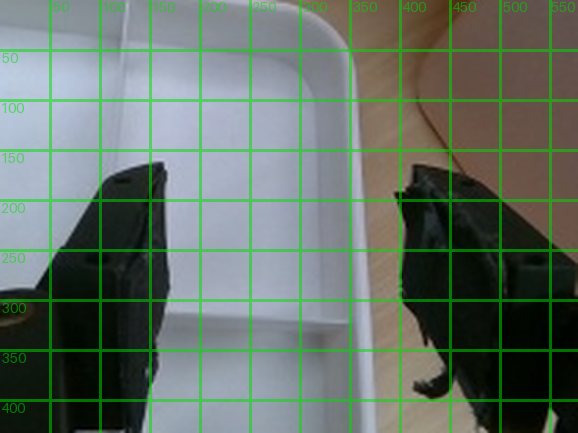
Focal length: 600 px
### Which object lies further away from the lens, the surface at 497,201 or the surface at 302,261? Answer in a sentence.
The surface at 302,261 is further away.

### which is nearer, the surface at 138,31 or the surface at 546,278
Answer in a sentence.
The closer one is the surface at 546,278.

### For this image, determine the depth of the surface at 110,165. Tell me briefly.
Depth: 7.9 inches.

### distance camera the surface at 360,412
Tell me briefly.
Roughly 6.8 inches.

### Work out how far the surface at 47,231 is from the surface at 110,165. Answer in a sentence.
My estimate is 1.2 inches.

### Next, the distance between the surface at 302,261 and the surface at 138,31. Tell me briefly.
4.1 inches

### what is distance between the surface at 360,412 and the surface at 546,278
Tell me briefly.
~4.2 inches

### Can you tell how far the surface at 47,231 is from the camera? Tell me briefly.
Estimated at 7.5 inches.

